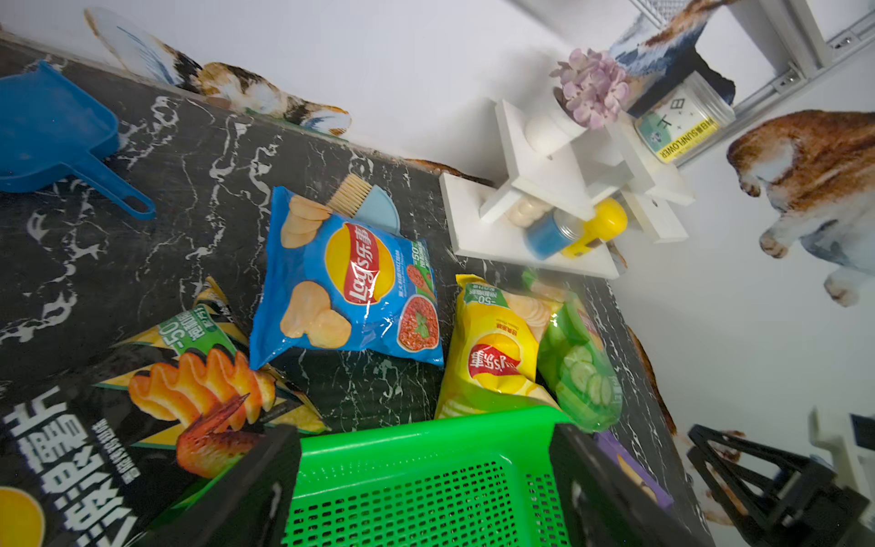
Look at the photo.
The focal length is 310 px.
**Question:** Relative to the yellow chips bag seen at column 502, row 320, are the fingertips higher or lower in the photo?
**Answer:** In the photo, the fingertips appear lower than the yellow chips bag seen at column 502, row 320.

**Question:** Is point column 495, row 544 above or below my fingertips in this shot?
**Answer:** In the shot, point column 495, row 544 is below the fingertips.

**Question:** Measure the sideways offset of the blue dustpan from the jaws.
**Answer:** The side-to-side move that centers the gripper on the blue dustpan is 33.8 cm left.

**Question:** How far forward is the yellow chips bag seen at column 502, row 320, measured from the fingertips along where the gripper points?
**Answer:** The approach-axis offset between the TCP and the yellow chips bag is 24.5 cm.

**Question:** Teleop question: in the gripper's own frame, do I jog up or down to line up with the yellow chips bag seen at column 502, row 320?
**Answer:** In the gripper's frame, the vertical direction toward the yellow chips bag seen at column 502, row 320 is down.

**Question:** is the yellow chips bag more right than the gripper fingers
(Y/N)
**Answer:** Y

